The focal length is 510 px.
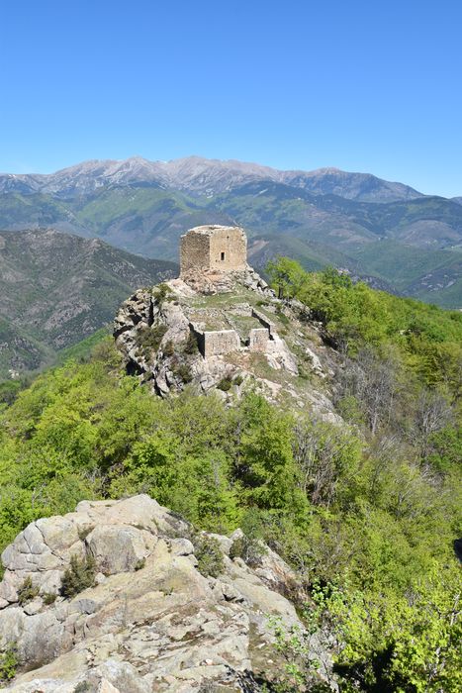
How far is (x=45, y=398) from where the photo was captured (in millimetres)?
59250

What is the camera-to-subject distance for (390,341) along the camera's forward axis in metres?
72.3

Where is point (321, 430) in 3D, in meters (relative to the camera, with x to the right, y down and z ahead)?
(6.41, 5.95, 36.19)

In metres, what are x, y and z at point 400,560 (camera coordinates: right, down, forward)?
(8.58, 10.86, 25.77)

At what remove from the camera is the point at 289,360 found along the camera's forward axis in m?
54.0

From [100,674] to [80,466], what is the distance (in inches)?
914

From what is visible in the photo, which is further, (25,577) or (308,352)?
(308,352)

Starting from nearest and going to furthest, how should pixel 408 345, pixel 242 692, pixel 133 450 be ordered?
1. pixel 242 692
2. pixel 133 450
3. pixel 408 345

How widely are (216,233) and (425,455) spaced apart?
3476 cm

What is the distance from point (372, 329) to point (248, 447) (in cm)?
4171

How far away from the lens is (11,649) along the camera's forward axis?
16.7 m

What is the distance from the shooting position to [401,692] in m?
10.7

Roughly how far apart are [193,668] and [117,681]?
259cm

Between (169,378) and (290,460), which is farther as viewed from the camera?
(169,378)

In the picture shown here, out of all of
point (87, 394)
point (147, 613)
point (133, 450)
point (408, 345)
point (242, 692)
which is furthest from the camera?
point (408, 345)

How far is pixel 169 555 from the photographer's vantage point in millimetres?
19125

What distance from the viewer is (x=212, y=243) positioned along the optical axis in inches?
2458

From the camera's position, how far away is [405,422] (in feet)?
190

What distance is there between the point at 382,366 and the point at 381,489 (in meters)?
31.3

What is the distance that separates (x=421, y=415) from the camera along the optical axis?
2302 inches

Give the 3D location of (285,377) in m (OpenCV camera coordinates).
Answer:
(5.40, 3.09, 50.44)

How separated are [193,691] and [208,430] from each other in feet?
73.0

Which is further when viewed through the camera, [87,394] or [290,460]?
[87,394]
